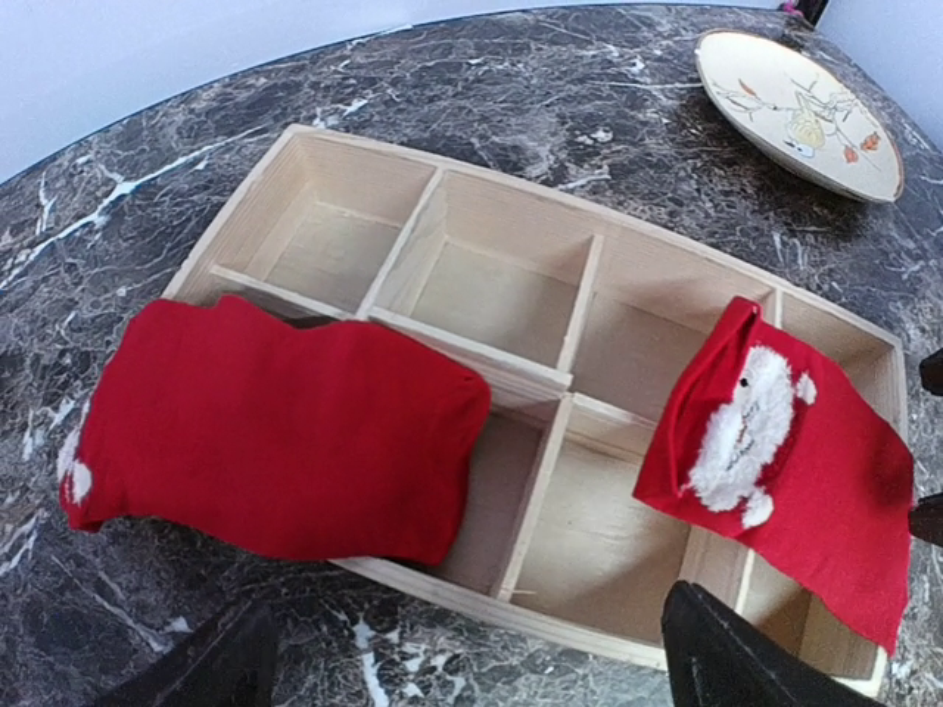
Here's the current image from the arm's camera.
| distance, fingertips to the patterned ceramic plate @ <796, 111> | 43 cm |
